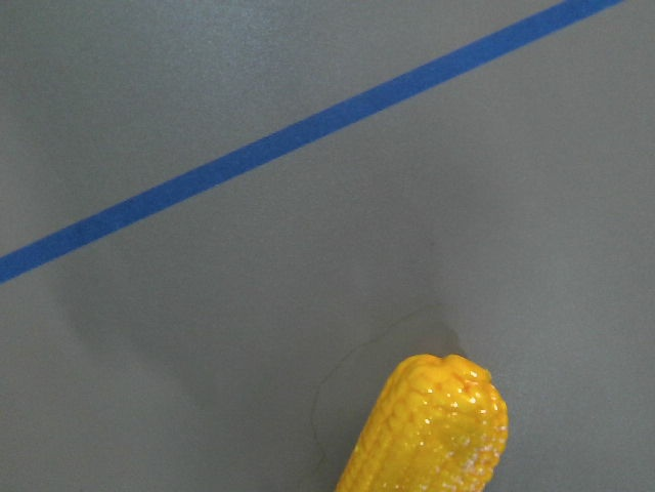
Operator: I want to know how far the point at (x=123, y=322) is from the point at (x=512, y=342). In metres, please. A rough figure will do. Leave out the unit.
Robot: 0.17
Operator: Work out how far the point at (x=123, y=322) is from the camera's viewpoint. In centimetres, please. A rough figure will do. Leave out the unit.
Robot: 20
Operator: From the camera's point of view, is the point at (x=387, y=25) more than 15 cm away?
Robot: Yes
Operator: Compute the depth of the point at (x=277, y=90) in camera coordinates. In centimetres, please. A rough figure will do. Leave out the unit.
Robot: 20
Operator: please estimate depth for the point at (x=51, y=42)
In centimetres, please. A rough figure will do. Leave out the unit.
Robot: 20
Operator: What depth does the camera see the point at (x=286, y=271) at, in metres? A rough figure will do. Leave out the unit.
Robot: 0.20
